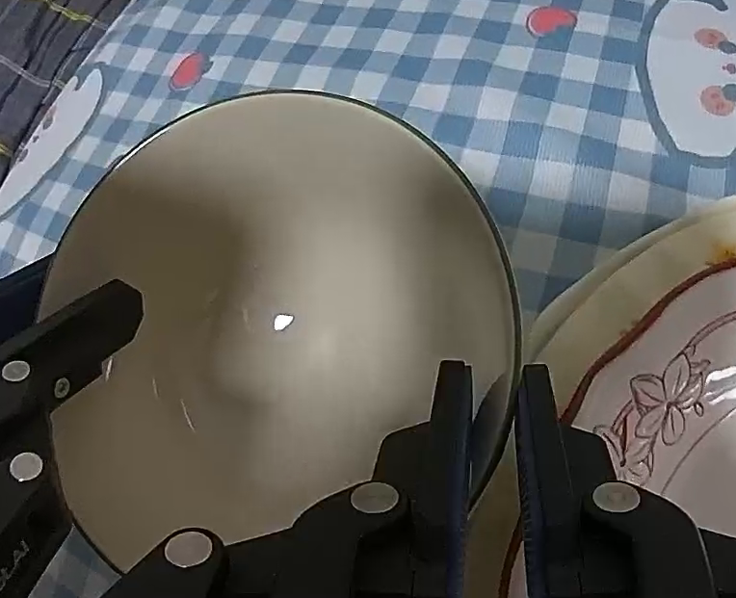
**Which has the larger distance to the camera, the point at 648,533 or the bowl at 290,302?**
The bowl at 290,302 is further away.

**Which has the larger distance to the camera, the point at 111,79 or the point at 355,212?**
The point at 111,79 is further away.

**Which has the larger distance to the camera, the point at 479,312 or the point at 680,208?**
The point at 680,208 is further away.

